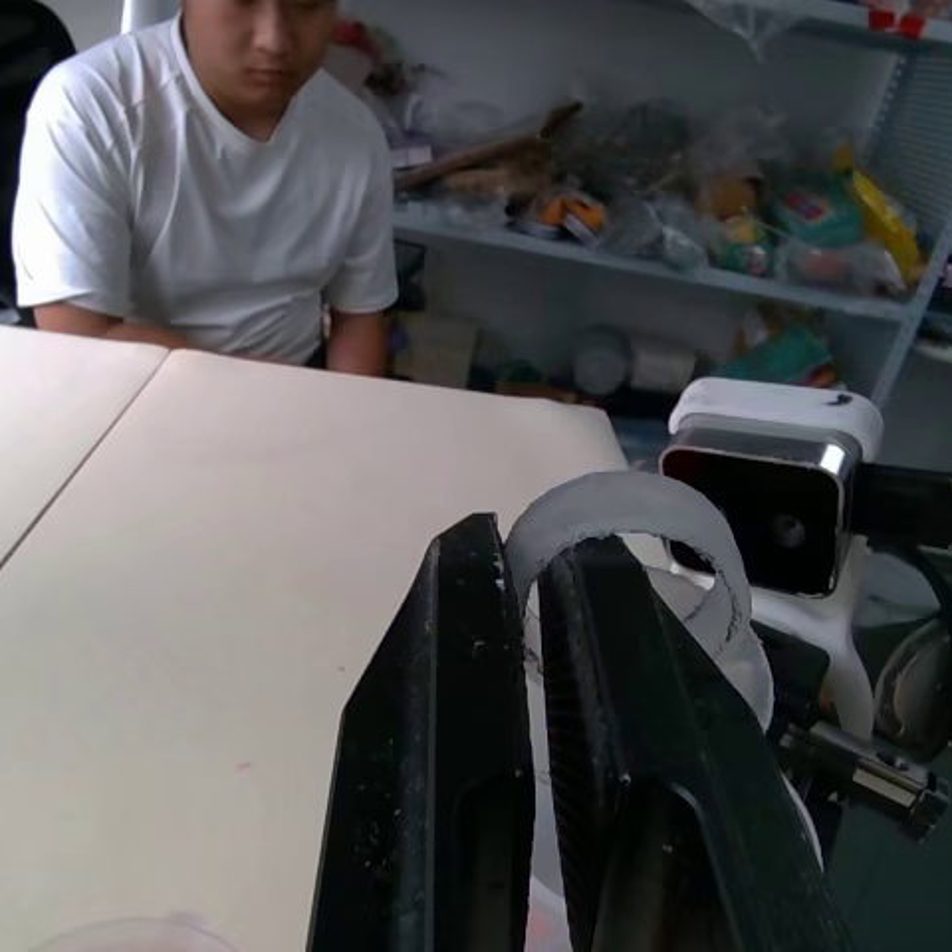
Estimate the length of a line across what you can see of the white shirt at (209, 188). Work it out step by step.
Physical size ≈ 45.8 cm
Edge pixels: (24, 146), (391, 231)
Size in pixels = √((391 - 24)² + (231 - 146)²) = 377 px
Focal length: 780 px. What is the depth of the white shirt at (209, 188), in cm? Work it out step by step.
Distance = focal length × physical size / size in pixels = 780 × 45.8 / 377 = 94.8 cm
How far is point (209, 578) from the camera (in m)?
0.425
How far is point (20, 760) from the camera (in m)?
0.311
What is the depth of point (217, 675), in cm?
36.6
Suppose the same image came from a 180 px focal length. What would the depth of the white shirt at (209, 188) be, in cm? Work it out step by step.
Distance = focal length × physical size / size in pixels = 180 × 45.8 / 377 = 21.9 cm
